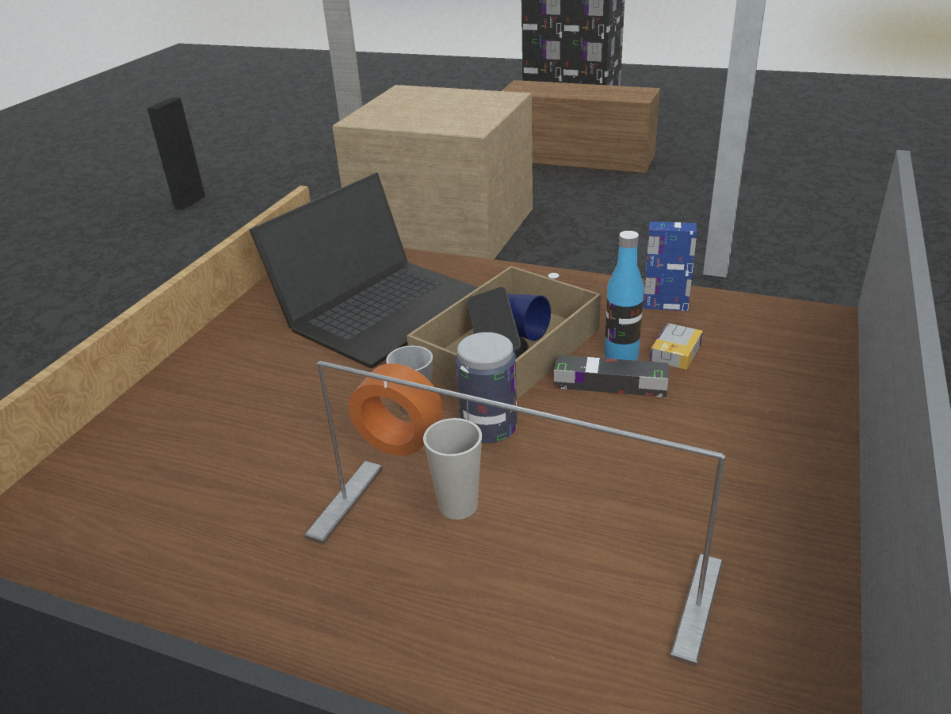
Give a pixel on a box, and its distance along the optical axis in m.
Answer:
[676,346], 1.388 m

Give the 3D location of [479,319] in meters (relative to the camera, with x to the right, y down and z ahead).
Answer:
(0.008, -0.065, 1.396)

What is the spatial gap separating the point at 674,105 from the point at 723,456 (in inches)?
172.57

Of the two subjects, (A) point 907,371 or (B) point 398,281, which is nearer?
(A) point 907,371

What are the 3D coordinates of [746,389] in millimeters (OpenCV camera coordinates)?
(445, 53, 1324)

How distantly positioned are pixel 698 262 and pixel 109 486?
248.8cm

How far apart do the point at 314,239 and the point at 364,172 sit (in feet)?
5.68

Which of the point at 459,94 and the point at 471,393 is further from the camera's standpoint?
the point at 459,94

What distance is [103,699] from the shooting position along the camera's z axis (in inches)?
34.09

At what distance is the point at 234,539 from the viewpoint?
1101 millimetres

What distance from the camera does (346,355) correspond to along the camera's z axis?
1453 mm

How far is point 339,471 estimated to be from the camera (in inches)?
43.71

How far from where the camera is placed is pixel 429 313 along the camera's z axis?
1550 millimetres

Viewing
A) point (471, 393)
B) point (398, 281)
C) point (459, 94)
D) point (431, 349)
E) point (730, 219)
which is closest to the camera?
point (471, 393)

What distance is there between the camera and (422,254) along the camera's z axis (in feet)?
5.87

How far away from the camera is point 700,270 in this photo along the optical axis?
10.216 ft

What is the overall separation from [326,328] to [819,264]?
2276mm

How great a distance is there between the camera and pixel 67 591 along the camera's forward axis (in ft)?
3.41
